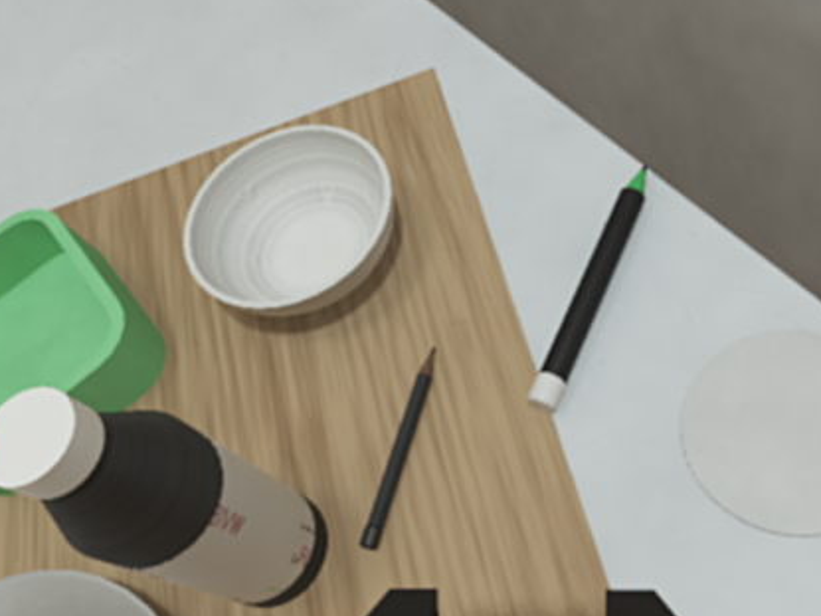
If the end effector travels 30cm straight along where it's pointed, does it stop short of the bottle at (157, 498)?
no
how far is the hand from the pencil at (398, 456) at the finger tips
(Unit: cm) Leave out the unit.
24.0
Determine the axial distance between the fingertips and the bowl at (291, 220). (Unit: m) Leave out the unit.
0.327
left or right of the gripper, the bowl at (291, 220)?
left
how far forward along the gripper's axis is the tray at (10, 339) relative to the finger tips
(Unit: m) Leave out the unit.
0.317
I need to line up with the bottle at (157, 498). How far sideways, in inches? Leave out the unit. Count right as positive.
-4.6
